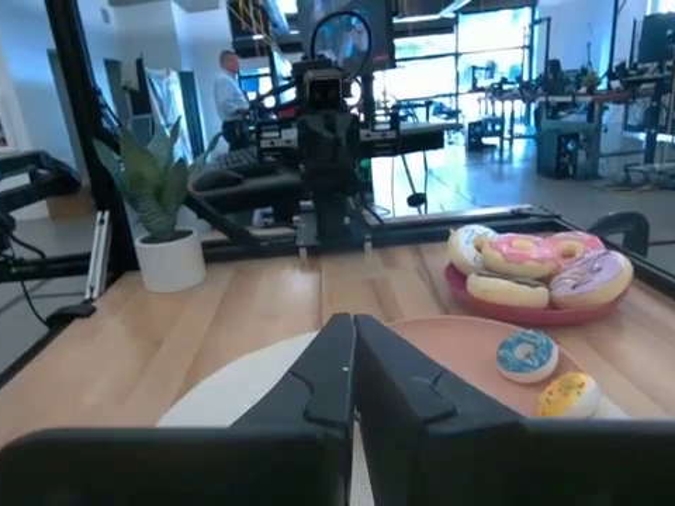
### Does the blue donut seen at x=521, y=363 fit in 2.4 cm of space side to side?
No.

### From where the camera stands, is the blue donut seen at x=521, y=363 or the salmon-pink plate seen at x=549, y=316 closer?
The blue donut.

